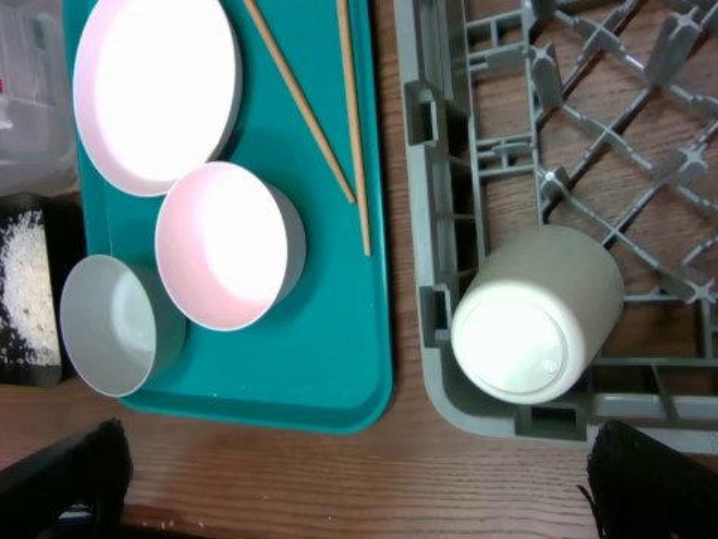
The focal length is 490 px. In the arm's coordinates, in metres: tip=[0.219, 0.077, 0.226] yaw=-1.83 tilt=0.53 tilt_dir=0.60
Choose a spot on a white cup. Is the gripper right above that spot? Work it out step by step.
White cup: pixel (539, 306)
Where the gripper would land: (476, 327)
Offset right in the image ~ 0.024 m
Offset up in the image ~ 0.011 m
Image right, in the arm's axes = (cos(yaw), sin(yaw)) = (cos(-1.83), sin(-1.83)) = (-0.256, -0.967)
Image up, in the arm's axes = (-sin(yaw), cos(yaw)) = (0.967, -0.256)
Move = offset right * image right + offset up * image up = 0.024 * (-0.256, -0.967) + 0.011 * (0.967, -0.256) = (0.004, -0.026) m
Target = tip + move = (0.219, 0.077) + (0.004, -0.026) = (0.223, 0.051) m
Length of the move = sqrt(0.004**2 + (-0.026)**2) = 0.026 m
Lined up (within 0.02 m)? 0.026 >= 0.02, so no
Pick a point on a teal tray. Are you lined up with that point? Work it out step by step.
Teal tray: pixel (293, 373)
Where the gripper would land: (476, 327)
Offset right in the image ~ -0.162 m
Offset up in the image ~ -0.074 m
Image right, in the arm's axes = (cos(yaw), sin(yaw)) = (cos(-1.83), sin(-1.83)) = (-0.256, -0.967)
Image up, in the arm's axes = (-sin(yaw), cos(yaw)) = (0.967, -0.256)
Move = offset right * image right + offset up * image up = -0.162 * (-0.256, -0.967) + (-0.074) * (0.967, -0.256) = (-0.030, 0.176) m
Target = tip + move = (0.219, 0.077) + (-0.030, 0.176) = (0.189, 0.253) m
Length of the move = sqrt((-0.030)**2 + 0.176**2) = 0.179 m
Lined up (within 0.02 m)? 0.179 >= 0.02, so no
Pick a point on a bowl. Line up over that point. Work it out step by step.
Bowl: pixel (231, 234)
Where the gripper would land: (476, 327)
Offset right in the image ~ -0.214 m
Offset up in the image ~ 0.034 m
Image right, in the arm's axes = (cos(yaw), sin(yaw)) = (cos(-1.83), sin(-1.83)) = (-0.256, -0.967)
Image up, in the arm's axes = (-sin(yaw), cos(yaw)) = (0.967, -0.256)
Move = offset right * image right + offset up * image up = -0.214 * (-0.256, -0.967) + 0.034 * (0.967, -0.256) = (0.088, 0.198) m
Target = tip + move = (0.219, 0.077) + (0.088, 0.198) = (0.307, 0.275) m
Length of the move = sqrt(0.088**2 + 0.198**2) = 0.217 m
Lined up before moving (within 0.02 m)? 0.217 >= 0.02, so no
